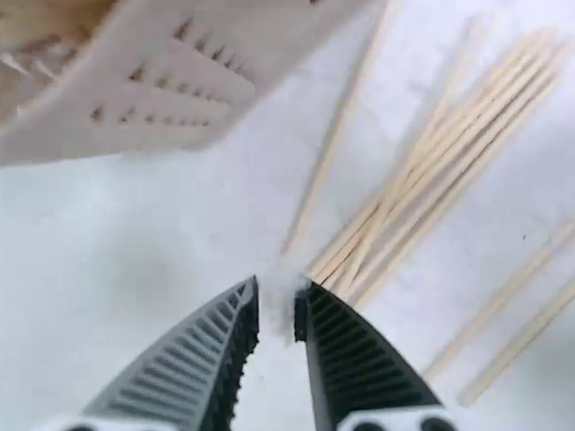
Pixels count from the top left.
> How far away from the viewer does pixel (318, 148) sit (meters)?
around 0.216 m
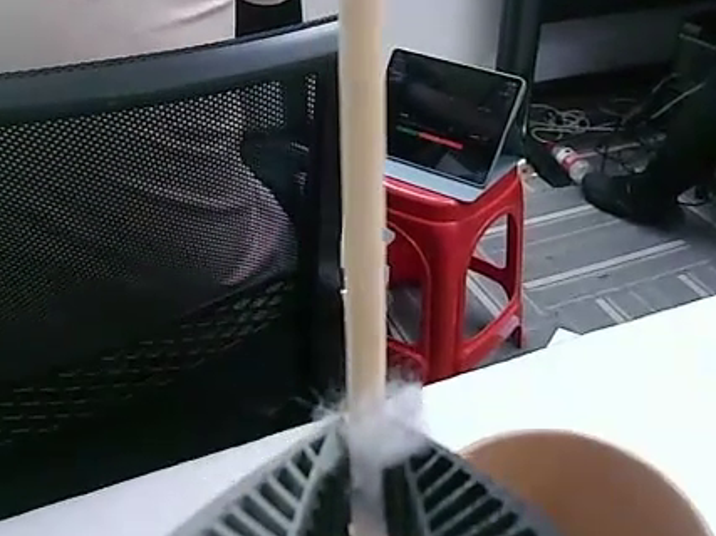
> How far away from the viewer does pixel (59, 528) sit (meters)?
around 0.424 m
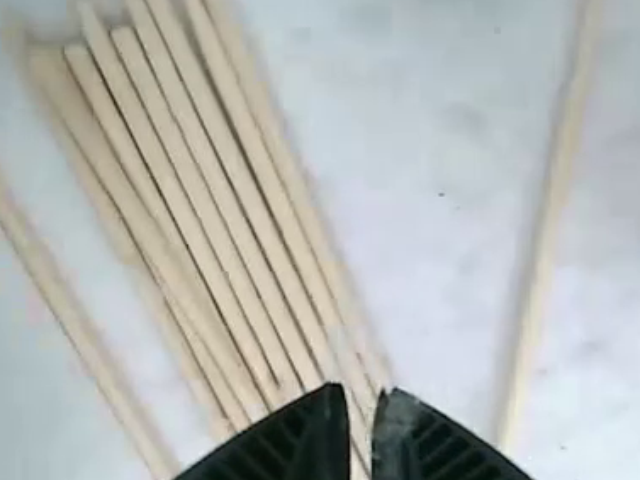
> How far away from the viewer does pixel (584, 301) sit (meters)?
around 0.226 m
